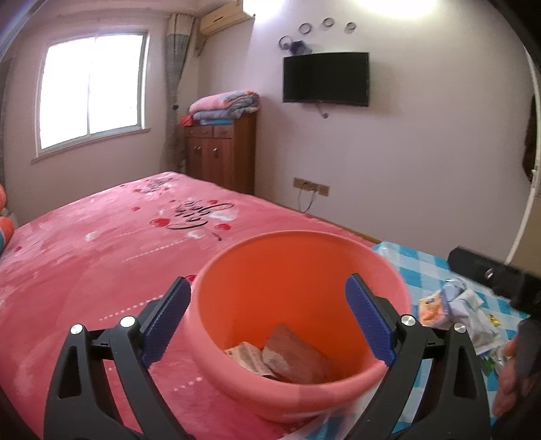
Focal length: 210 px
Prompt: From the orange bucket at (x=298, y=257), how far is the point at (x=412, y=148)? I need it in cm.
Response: 136.0 cm

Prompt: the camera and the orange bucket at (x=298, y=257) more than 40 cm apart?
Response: no

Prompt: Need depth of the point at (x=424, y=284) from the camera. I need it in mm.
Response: 314 mm

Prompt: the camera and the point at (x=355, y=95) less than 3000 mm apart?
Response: yes

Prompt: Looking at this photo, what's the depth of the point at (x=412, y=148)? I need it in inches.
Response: 42.3 in

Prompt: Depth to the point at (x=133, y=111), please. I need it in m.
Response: 1.802 m

